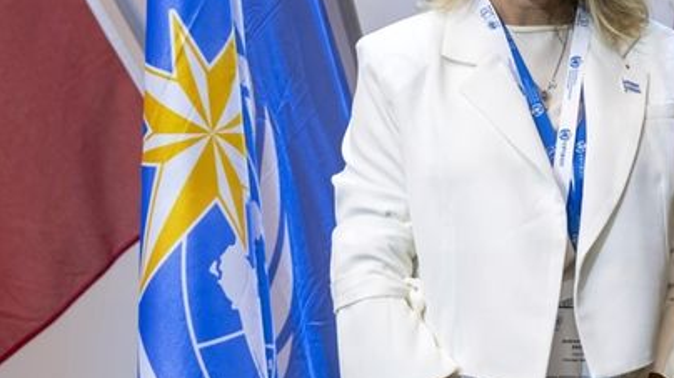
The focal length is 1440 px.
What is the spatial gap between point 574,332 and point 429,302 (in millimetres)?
164

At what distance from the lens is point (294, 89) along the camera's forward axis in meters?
2.05

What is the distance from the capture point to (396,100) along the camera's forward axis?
164 centimetres

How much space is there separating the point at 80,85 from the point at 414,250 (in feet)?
2.63

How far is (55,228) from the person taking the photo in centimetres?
224

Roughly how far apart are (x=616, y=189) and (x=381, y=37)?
0.33 metres

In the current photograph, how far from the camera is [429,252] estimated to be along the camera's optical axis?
160 centimetres

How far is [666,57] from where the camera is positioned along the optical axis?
65.3 inches

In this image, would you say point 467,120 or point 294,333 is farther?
point 294,333

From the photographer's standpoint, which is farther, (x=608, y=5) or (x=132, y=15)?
(x=132, y=15)

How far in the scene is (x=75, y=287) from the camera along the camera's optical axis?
7.40 ft

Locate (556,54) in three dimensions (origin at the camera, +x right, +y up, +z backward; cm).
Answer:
(26, 16, -167)

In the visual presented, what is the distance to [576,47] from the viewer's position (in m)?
1.65

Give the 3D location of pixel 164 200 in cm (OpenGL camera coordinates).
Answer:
(-23, -2, -193)

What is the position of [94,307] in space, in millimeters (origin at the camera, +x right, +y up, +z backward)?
(-443, -216, -2686)

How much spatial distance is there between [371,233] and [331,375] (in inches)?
19.9

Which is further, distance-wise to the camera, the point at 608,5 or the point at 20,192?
the point at 20,192

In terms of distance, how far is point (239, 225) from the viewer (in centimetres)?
195

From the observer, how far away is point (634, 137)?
1.59 m

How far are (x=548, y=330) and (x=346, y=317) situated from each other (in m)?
0.23

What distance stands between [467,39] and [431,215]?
0.70 feet
